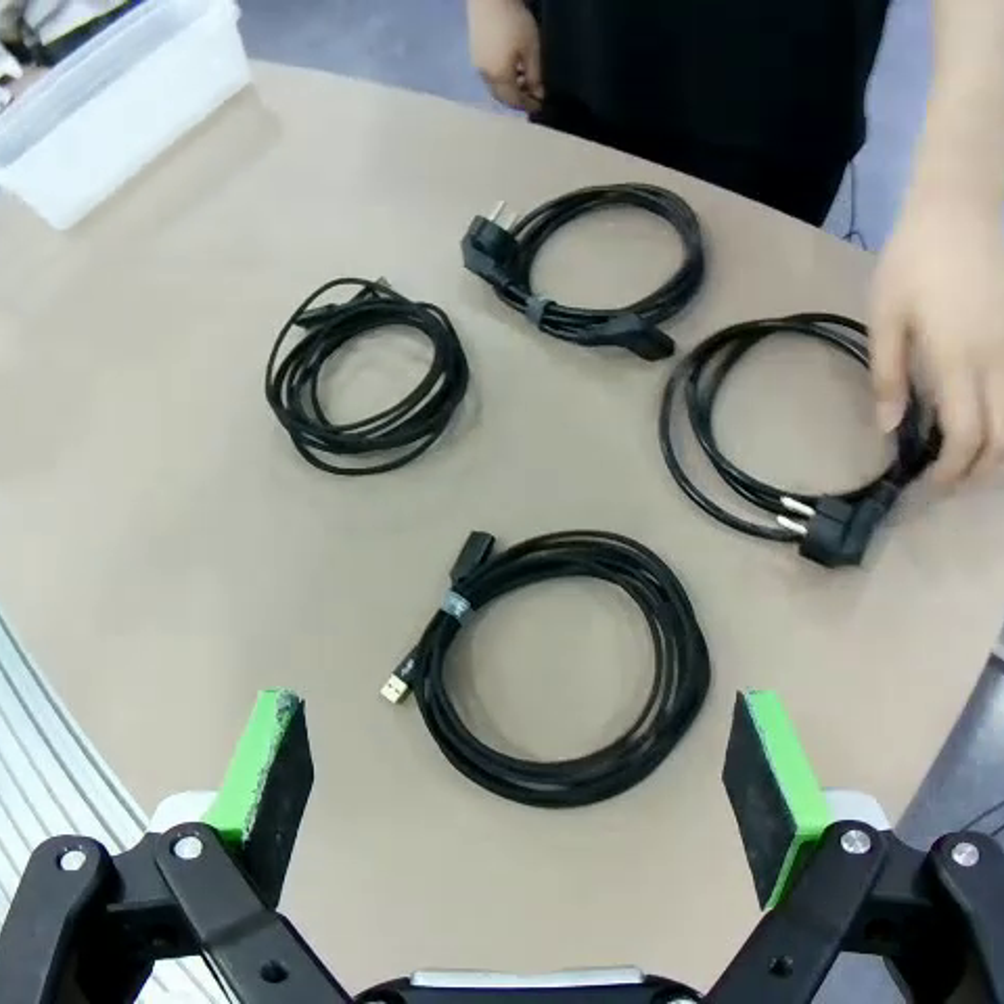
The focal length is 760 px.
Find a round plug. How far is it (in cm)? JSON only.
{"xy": [492, 249], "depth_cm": 50.9}
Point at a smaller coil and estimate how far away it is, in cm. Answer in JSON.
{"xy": [291, 390], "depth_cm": 51.3}
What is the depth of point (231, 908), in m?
0.08
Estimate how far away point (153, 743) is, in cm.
43.3
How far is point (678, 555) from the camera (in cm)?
41.5
